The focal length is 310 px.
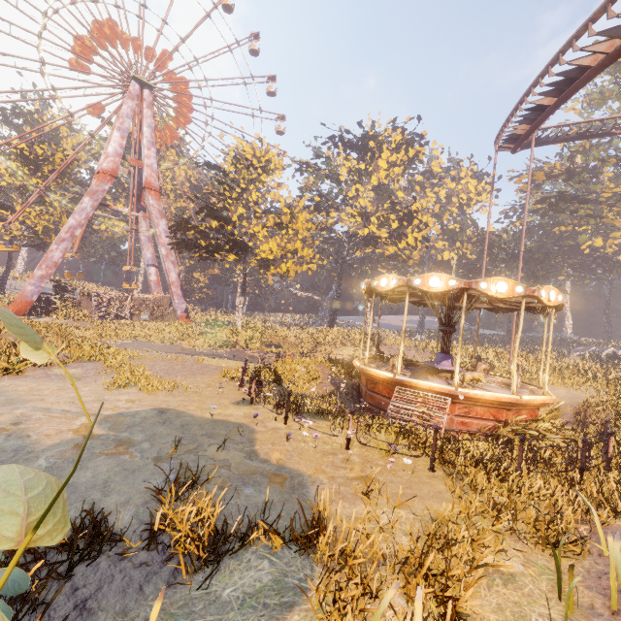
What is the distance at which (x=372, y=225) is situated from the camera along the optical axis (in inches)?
1693

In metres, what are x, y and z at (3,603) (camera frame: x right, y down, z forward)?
(-2.32, 2.21, 2.35)

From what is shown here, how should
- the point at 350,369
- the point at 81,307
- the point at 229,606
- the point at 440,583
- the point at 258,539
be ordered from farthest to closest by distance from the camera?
the point at 81,307
the point at 350,369
the point at 258,539
the point at 440,583
the point at 229,606

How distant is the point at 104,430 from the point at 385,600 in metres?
6.96

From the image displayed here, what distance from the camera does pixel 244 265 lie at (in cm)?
3216

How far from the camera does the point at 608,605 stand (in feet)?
13.0

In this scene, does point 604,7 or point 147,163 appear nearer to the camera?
point 604,7

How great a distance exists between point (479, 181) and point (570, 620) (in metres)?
68.4

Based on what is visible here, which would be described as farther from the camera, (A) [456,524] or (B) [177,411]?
(B) [177,411]

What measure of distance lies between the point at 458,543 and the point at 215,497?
3.79 meters

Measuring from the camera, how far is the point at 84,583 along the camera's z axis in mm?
3395

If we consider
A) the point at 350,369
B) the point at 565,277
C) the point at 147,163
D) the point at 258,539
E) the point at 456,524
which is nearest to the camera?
the point at 258,539

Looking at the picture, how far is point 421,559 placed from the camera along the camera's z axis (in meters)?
4.16

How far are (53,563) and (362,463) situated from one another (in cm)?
552

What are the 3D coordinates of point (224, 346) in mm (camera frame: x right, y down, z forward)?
(-7765, 3290, 28078)

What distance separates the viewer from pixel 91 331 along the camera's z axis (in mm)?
24422

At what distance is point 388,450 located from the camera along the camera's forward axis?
24.6ft

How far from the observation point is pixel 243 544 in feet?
13.2

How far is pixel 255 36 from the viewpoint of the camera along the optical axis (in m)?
46.2

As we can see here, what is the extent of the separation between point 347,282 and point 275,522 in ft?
202

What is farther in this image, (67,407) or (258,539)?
(67,407)

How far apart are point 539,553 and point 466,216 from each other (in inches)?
2652

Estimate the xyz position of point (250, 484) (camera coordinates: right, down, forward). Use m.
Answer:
(-1.10, 3.20, 5.71)
